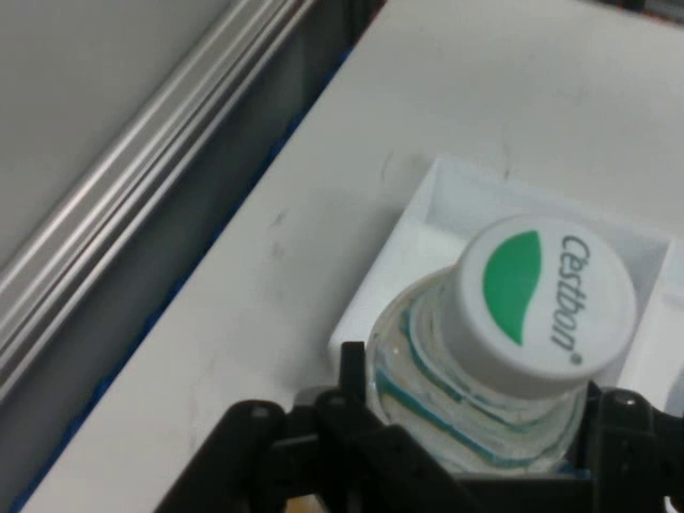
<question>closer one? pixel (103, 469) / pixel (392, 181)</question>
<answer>pixel (103, 469)</answer>
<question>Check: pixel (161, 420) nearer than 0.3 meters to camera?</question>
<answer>no</answer>
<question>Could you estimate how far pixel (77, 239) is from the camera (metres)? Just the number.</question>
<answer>0.580</answer>
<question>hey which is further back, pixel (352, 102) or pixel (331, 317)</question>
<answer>pixel (352, 102)</answer>
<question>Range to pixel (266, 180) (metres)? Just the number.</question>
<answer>0.619</answer>
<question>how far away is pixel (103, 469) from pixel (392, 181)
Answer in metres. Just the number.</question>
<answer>0.346</answer>
